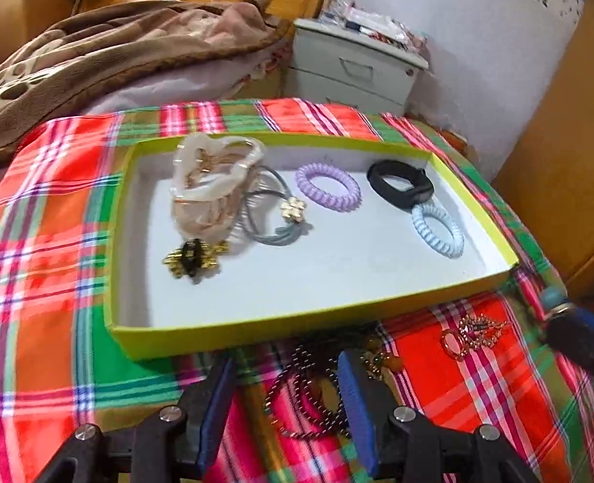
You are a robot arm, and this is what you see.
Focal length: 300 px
Operator: Is it more than 300 mm from the camera to the black-gold clip at (x=192, y=260)? (Y/N)
Robot: N
Operator: Work out how far pixel (x=371, y=70) is from the camera's viewpoint. Reply in plain English.
Robot: It's about 754 mm away.
Operator: Is pixel (x=434, y=401) out past 330 mm from the camera? (Y/N)
Robot: N
Operator: Need depth of pixel (x=221, y=366) from the camera. Reply in plain English.
Robot: The depth is 98 mm.
